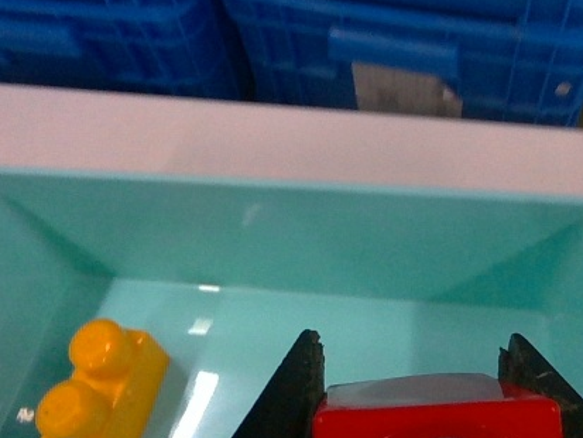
The spot at x=318, y=314 is at a depth of 34 centimeters.
The 3D distance between the spot at x=136, y=352 and the spot at x=59, y=72 comes to 35 centimeters.
Of the two, the spot at x=290, y=30 and the spot at x=136, y=352, the one nearest the camera is the spot at x=136, y=352.
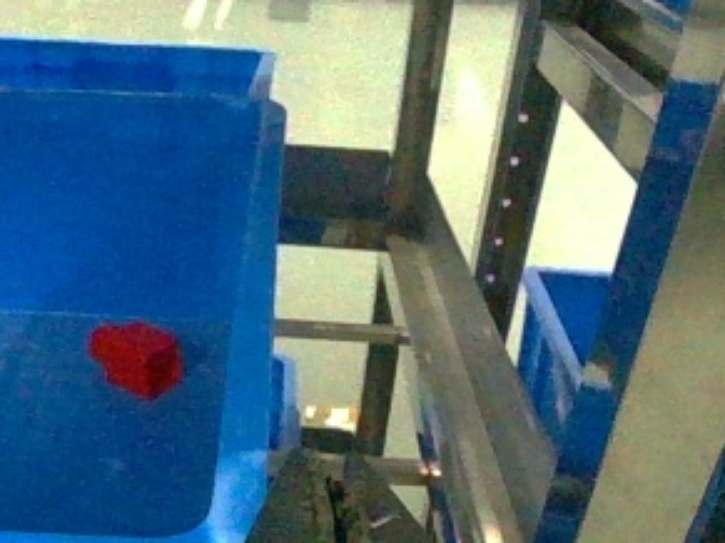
The spot at x=721, y=160 is at a depth of 27 centimeters.
The 3D distance between the spot at x=377, y=359 and the red block at x=138, y=354 comes to 62 centimeters.
Of the two, the red block at x=138, y=354 and the spot at x=237, y=369, the one nearest the camera is the spot at x=237, y=369.
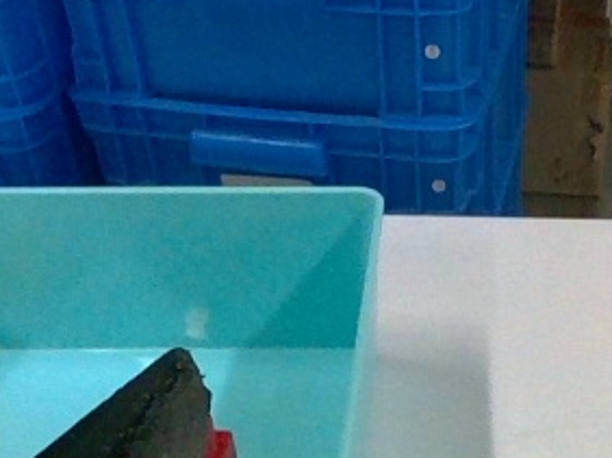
The spot at x=534, y=361 is at a depth of 47 centimeters.
The 3D distance between the spot at x=402, y=155 and the spot at x=450, y=209 comes to 6 centimeters.
Of the two, the spot at x=391, y=9 and the spot at x=142, y=339, the one nearest the camera is the spot at x=142, y=339.
